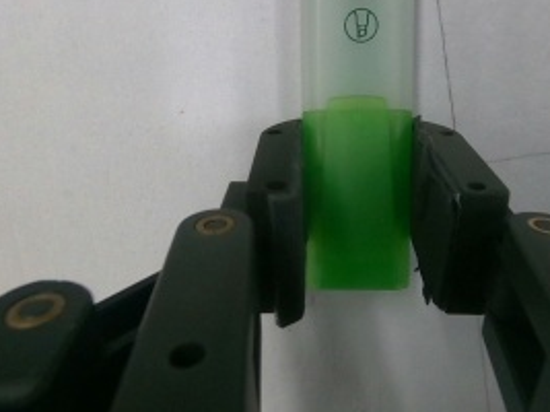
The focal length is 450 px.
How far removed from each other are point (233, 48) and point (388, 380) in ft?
0.30

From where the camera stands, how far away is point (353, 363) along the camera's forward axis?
0.11 meters

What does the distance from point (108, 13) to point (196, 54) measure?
0.02 metres

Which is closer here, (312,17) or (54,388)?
(54,388)

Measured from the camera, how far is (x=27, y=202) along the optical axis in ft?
0.40

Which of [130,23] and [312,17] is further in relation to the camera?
[130,23]

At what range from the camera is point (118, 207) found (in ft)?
0.39

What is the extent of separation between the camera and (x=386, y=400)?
0.11 m

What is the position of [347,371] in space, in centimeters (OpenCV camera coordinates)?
(1.8, 4.2, 11.2)

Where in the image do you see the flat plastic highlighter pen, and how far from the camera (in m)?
(361,110), 0.089 m

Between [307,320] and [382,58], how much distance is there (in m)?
0.07

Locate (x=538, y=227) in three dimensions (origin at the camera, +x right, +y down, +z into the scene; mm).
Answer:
(46, 4, 72)

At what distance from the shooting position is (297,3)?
0.10 m

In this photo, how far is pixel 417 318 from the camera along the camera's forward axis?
4.23 inches

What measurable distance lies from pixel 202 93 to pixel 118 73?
0.02 metres

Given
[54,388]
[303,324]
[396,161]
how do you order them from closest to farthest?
[54,388] < [396,161] < [303,324]

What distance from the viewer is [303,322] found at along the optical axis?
112mm

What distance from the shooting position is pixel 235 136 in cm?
11.1
